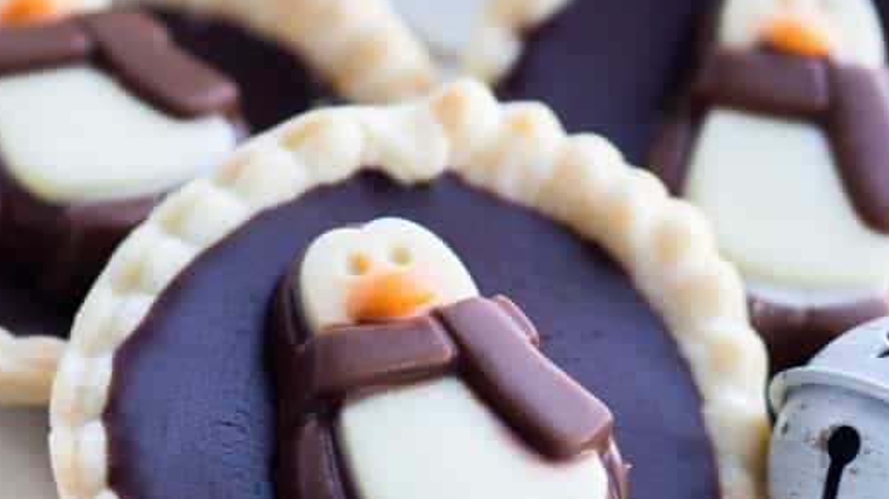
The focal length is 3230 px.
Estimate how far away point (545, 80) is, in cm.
39.4
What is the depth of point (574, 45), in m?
0.40
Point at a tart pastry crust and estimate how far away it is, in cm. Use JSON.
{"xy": [510, 176], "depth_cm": 36.4}
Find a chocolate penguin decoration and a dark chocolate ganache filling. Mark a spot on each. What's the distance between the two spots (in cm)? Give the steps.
Chocolate penguin decoration: pixel (440, 453), depth ≈ 32.9 cm
Dark chocolate ganache filling: pixel (231, 437), depth ≈ 34.0 cm
Difference across the image ≈ 2.2 cm
Depth difference = 34.0 - 32.9 = 1.1 cm
Straight-line distance = √(difference across the image² + depth difference²) = √(2.2² + 1.1²) = 2.5 cm
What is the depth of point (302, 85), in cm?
39.9
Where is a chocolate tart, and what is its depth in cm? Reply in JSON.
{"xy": [221, 429], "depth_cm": 34.1}
